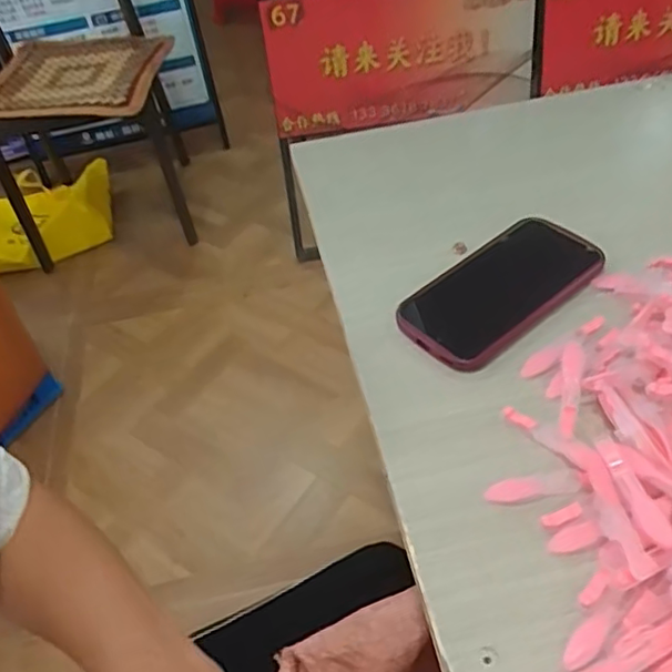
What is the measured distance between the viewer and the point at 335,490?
1.224m

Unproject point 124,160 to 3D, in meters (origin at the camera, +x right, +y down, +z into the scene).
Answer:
(-0.625, -0.520, 1.909)

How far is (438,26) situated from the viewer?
4.307ft

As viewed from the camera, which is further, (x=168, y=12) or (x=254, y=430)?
(x=168, y=12)

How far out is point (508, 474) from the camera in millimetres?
395

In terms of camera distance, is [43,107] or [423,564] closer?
[423,564]

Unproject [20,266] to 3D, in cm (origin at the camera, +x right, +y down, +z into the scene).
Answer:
(-81.0, -17.8, 165.7)

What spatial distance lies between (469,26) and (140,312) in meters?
0.980

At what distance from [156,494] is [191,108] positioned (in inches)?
44.59

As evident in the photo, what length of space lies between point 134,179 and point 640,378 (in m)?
1.743

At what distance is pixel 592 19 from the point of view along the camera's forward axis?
1.334 metres

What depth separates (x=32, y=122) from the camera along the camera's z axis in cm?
138.6

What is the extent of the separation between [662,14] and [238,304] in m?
1.102

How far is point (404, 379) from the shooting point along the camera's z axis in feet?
1.478

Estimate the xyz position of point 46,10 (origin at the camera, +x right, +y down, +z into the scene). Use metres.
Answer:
(-0.754, -0.846, 1.679)

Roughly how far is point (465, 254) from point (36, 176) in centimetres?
173.5

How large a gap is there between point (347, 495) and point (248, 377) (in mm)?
370

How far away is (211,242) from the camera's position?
1.712 m

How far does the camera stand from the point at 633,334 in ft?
1.461

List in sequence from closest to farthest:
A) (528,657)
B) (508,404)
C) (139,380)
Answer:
(528,657) < (508,404) < (139,380)

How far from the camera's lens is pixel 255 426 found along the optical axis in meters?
1.362

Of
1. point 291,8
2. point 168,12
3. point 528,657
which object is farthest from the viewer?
point 168,12

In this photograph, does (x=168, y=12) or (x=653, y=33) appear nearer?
(x=653, y=33)
